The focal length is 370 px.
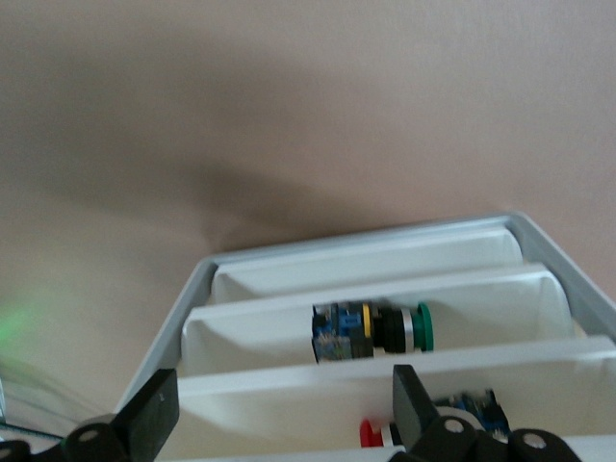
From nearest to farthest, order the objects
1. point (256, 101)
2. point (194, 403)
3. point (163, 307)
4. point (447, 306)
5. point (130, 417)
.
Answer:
point (130, 417), point (194, 403), point (447, 306), point (256, 101), point (163, 307)

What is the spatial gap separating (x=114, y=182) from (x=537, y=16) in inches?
13.40

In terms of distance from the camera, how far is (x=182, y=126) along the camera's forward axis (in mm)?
292

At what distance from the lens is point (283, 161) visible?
0.300m

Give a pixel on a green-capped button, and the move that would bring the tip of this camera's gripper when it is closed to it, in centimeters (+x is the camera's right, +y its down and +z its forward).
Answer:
[370,330], offset (4.7, -0.3, 6.7)

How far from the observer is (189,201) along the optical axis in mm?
326

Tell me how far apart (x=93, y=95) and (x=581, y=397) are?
0.371 meters

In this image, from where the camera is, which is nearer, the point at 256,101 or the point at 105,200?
the point at 256,101

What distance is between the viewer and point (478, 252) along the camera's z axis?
29.3 centimetres

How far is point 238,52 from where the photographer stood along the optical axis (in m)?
0.261

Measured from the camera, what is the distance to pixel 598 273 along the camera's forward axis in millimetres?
328

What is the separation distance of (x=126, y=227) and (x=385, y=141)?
0.245 m

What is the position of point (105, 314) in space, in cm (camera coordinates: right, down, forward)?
(-22.6, 8.7, 40.8)

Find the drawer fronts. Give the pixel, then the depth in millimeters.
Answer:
[289, 399], 207 millimeters

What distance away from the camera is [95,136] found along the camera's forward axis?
301mm

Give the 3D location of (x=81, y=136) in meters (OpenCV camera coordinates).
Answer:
(-0.188, -0.081, 0.302)

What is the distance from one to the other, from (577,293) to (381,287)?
0.111m

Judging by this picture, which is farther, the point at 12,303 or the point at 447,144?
the point at 12,303

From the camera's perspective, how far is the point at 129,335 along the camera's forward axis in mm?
422
